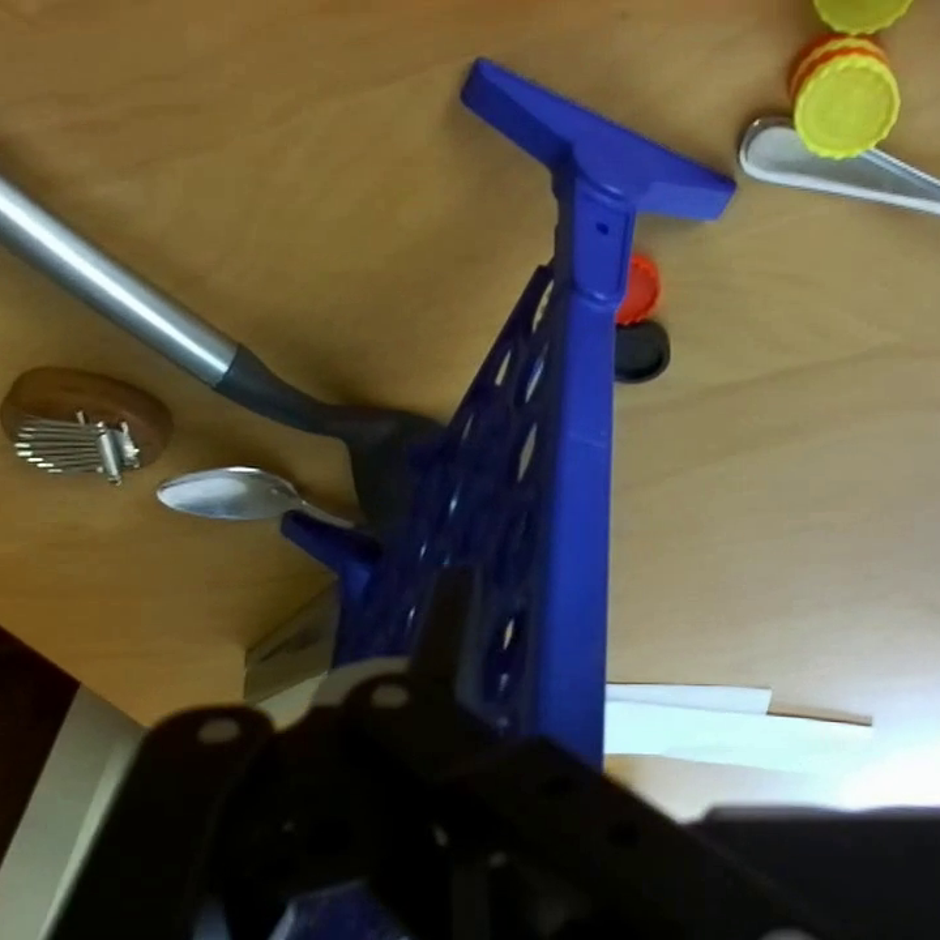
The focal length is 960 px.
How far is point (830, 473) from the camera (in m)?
0.47
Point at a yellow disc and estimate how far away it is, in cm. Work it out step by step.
Pixel: (846, 109)
Edges: (825, 64), (868, 149)
Size in pixels = sqrt((868 - 825)^2 + (149 - 64)^2) = 95 px
Actual size: about 3.2 cm
Distance from the camera = focal length * actual size / size in pixels = 960 * 3.2 / 95 = 32.3 cm
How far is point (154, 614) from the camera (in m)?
0.58
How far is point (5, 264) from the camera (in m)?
0.39
